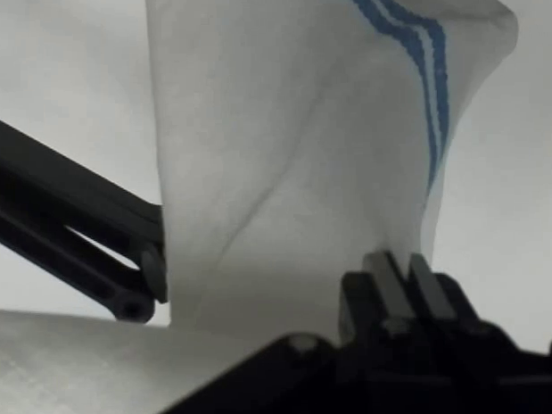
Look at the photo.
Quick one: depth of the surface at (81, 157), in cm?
Approximately 60.0 centimeters

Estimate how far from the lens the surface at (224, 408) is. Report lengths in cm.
Approximately 10.3 centimeters

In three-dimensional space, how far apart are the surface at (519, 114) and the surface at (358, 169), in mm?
Approximately 488 millimeters

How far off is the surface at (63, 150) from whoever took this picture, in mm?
Approximately 595 millimeters

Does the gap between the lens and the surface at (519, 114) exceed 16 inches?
Yes

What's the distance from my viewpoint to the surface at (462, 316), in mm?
Approximately 137 millimeters

